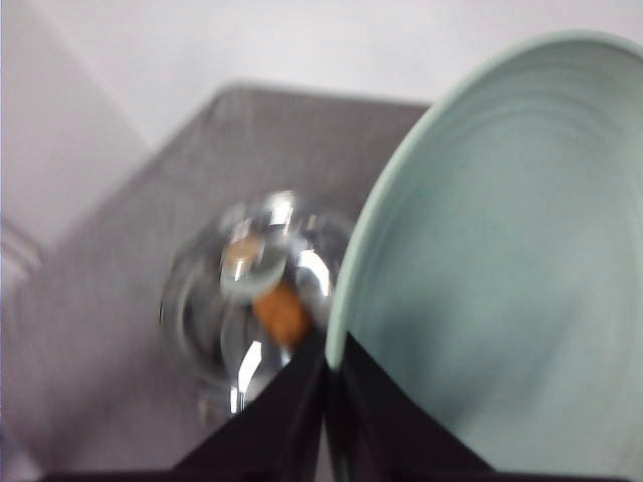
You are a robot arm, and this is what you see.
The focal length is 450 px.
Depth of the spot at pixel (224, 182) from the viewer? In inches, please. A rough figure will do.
33
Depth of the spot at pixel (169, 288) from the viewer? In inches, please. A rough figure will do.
20
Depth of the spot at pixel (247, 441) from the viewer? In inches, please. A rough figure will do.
3
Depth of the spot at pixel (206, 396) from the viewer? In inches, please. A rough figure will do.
18
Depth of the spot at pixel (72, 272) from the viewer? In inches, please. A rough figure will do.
31
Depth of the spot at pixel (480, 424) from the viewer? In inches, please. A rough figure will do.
7
